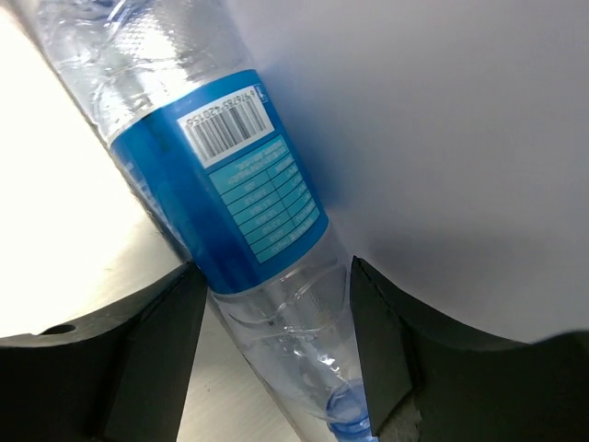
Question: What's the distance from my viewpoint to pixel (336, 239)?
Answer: 0.141 m, roughly.

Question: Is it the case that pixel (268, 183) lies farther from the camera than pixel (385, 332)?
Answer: Yes.

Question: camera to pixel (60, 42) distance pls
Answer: Close to 0.117 m.

